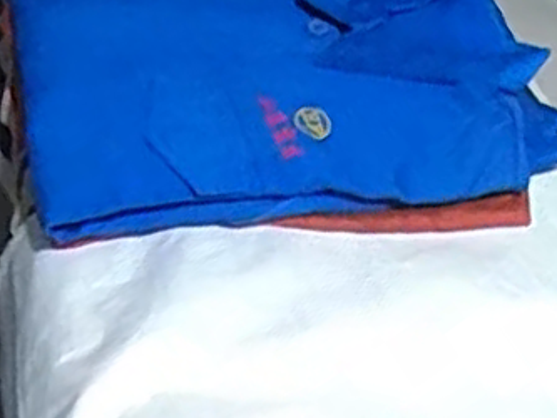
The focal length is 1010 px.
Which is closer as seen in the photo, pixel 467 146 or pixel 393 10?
pixel 467 146

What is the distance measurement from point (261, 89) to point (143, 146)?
0.344ft

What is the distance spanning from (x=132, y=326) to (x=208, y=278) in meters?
0.055

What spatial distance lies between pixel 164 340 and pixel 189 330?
0.050 ft

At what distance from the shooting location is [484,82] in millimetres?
675

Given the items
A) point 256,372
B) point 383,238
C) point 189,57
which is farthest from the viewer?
point 189,57

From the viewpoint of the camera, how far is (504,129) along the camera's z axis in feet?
2.107

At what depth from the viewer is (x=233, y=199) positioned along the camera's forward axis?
587 mm

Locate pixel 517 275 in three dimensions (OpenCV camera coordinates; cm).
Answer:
(14.0, 3.9, 58.7)

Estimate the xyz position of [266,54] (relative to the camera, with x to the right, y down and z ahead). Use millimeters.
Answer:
(-8, -107, 700)

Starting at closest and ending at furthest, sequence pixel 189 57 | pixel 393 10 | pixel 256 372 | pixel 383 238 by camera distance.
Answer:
pixel 256 372 < pixel 383 238 < pixel 189 57 < pixel 393 10

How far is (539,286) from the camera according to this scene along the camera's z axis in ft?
1.915

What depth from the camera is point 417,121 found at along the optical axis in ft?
2.115

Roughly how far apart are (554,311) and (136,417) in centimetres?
24.4

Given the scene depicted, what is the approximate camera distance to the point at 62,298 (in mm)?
558

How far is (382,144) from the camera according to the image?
62.7 centimetres

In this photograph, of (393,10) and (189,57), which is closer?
(189,57)

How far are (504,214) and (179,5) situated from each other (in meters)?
0.282

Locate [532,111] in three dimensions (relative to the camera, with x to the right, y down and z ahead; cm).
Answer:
(17.0, -6.5, 67.1)

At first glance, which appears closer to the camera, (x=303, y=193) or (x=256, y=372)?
(x=256, y=372)

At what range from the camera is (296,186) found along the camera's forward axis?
0.600 m

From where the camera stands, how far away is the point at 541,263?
1.943 ft

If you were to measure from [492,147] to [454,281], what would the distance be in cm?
10.2
